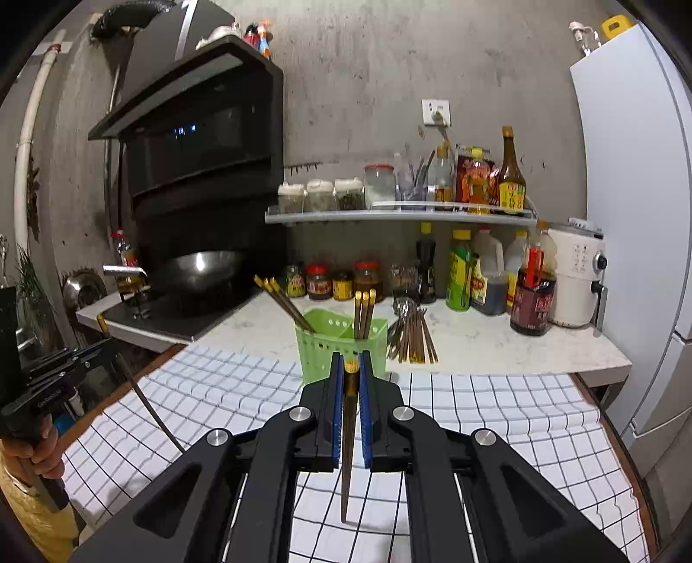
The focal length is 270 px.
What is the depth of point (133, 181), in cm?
89.7
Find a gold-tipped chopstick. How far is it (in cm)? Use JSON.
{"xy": [277, 290], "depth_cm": 34.3}
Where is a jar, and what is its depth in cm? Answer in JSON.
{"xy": [318, 276], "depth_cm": 85.6}
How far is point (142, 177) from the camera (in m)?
0.880
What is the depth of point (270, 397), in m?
0.429
